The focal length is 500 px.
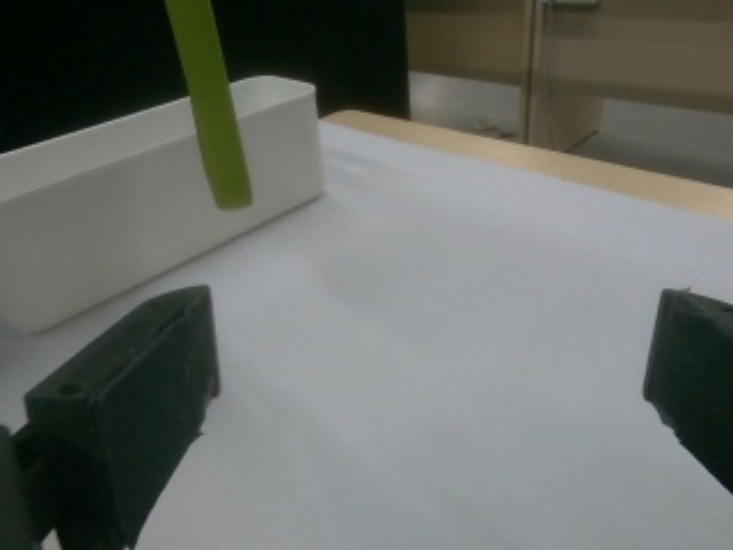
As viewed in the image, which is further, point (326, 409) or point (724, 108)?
point (724, 108)

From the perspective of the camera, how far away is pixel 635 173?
0.463m

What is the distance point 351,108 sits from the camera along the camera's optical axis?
1.318m

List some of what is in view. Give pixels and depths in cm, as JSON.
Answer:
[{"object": "white tray", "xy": [104, 218], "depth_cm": 33.4}, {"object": "phone case", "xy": [211, 108], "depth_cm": 18.1}]

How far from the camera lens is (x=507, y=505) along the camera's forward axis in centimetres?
20.6

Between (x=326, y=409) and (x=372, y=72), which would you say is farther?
(x=372, y=72)

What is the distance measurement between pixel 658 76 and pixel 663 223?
4.442 feet

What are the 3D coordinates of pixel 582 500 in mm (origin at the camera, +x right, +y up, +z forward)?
(90, -94, 202)

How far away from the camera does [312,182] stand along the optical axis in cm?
43.9

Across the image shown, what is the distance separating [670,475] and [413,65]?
2050 mm

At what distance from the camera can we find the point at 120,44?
2.751 feet

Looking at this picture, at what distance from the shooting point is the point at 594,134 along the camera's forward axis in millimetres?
2165

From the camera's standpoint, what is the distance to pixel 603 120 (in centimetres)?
220.0

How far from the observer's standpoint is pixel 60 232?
321 mm

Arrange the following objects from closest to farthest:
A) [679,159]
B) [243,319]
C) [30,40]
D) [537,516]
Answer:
[537,516] < [243,319] < [30,40] < [679,159]

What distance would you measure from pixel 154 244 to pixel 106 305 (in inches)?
2.16

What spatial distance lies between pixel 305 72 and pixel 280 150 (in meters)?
0.842

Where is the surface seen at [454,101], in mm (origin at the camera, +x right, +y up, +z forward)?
(478, 934, 2670)
